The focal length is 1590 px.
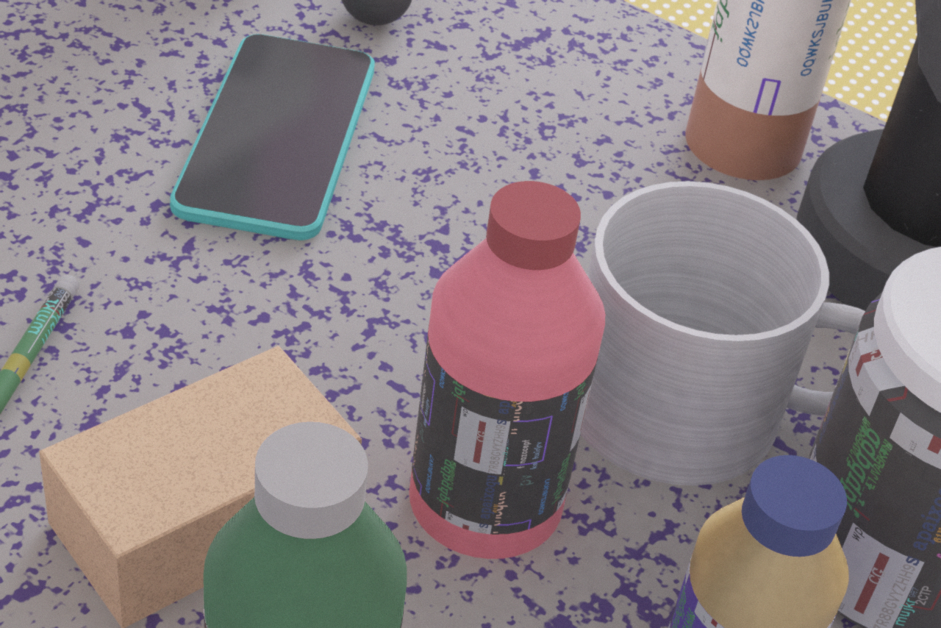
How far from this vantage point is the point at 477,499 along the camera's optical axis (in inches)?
22.82

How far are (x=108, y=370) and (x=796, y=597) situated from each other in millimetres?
301

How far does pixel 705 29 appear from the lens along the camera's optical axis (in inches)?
88.98

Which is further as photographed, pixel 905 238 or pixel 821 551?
pixel 905 238

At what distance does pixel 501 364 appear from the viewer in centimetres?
53.2

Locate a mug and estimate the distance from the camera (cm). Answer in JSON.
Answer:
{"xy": [710, 283], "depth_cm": 67.9}

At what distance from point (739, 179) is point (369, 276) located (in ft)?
0.657

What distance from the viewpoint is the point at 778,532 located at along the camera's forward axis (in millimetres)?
485

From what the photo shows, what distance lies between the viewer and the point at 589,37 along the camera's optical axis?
862mm

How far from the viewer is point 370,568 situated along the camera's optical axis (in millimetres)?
440

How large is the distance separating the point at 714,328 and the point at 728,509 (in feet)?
0.619

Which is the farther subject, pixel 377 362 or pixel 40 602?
pixel 377 362

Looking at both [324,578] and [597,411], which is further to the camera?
[597,411]

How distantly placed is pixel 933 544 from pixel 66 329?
0.356 metres

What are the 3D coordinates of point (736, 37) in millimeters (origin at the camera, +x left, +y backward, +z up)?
(-124, -741, 128)

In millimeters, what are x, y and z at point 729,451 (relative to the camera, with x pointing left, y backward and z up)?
(-102, -630, -54)

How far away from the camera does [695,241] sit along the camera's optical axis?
26.21 inches

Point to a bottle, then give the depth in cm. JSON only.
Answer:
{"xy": [770, 554], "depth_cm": 49.3}

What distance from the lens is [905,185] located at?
2.293ft
